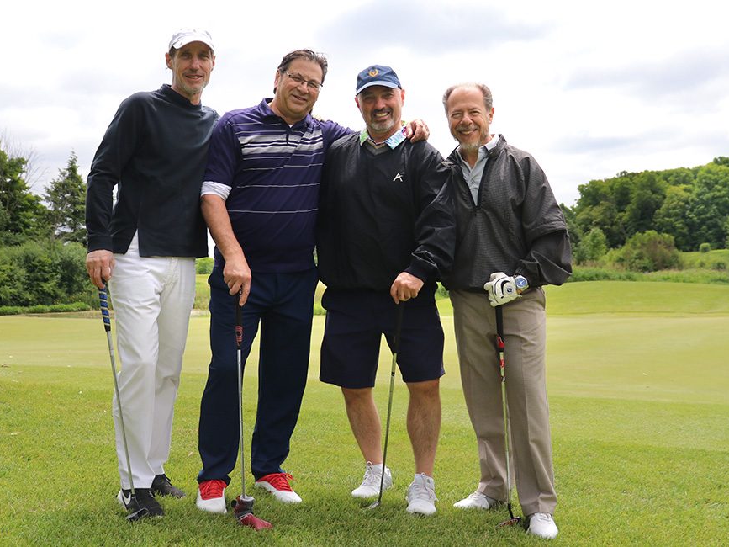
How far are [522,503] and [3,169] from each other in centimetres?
3945

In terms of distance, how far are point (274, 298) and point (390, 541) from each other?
1271 mm

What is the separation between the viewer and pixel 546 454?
135 inches

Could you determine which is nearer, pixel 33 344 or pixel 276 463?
pixel 276 463

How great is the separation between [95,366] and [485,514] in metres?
7.18

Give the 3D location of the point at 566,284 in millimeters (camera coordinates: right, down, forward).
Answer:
(8169, 459, 29989)

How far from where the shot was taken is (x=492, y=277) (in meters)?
3.38

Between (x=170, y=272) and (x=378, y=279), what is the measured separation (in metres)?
1.00

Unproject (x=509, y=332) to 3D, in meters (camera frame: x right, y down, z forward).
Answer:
(0.68, 0.28, 3.47)

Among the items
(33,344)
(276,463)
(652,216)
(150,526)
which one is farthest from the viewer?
(652,216)

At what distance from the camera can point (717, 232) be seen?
5705 centimetres

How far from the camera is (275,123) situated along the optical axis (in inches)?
143

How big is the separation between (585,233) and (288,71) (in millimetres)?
61153

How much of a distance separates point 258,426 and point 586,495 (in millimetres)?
1820

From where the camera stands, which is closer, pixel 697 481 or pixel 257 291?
pixel 257 291

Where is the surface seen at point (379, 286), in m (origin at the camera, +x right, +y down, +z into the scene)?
(0.07, 0.06, 3.61)

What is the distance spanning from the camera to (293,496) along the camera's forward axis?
3.66 meters

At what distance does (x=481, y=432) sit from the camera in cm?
372

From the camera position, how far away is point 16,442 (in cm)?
465

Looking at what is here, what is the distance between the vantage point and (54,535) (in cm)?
306

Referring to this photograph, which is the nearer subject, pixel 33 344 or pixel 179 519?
pixel 179 519

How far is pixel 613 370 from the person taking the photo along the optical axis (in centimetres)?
1022

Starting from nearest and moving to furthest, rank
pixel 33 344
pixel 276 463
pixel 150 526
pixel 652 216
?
pixel 150 526 → pixel 276 463 → pixel 33 344 → pixel 652 216
